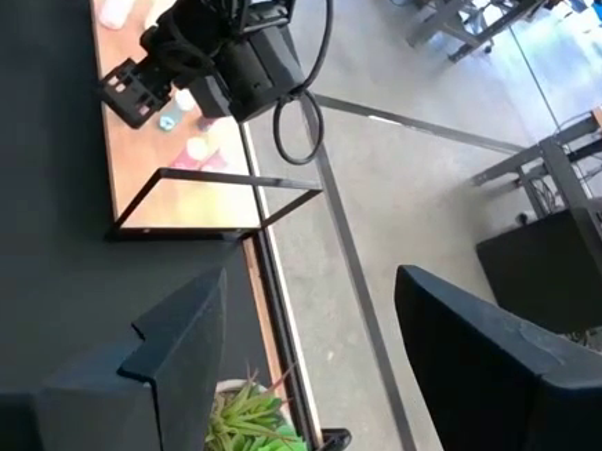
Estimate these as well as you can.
Operator: What's the distance from my viewpoint to the point at 245,24? Tell me briefly.
Robot: About 1.2ft.
Operator: Need to know if the point at 176,214 is further from the camera than the point at 405,122. Write 1 for yes and 0 for no.
Robot: 0
Operator: I want the one farther from the camera, the point at 482,86 or the point at 449,204. Tell me briefly.
Robot: The point at 482,86, by depth.
Operator: the depth at the point at 203,124? Tell me briefly.
Robot: About 2.0ft from the camera.
Operator: How much distance separates the camera from the point at 468,277? Tell me briefly.
Robot: 8.3ft.
Operator: how far apart the point at 482,86 and the point at 468,277
Answer in a sentence.
Robot: I'd say 6.3ft.
